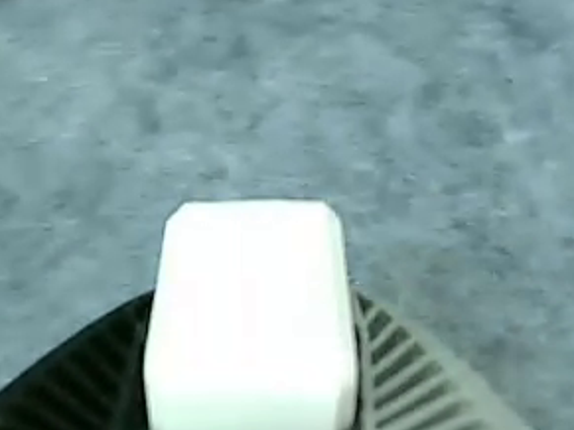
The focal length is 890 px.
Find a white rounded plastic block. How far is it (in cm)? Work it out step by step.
Location: (237, 391)
Edges: (148, 412), (354, 412)
Size in the image = 354 - 148 = 206 px
Real size ≈ 2.5 cm
Distance = focal length · real size / size in the image = 890 · 2.5 / 206 = 10.8 cm
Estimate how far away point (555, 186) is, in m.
0.146
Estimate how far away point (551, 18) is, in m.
0.136
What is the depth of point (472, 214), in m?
0.150
